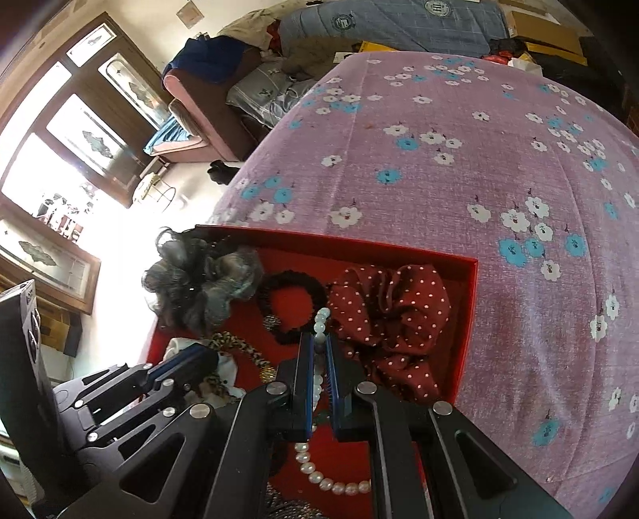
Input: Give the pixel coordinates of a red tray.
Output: (467, 319)
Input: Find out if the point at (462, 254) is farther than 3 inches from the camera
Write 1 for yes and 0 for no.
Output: 1
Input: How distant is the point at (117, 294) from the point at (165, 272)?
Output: Around 92.9 inches.
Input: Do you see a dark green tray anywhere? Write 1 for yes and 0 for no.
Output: 0
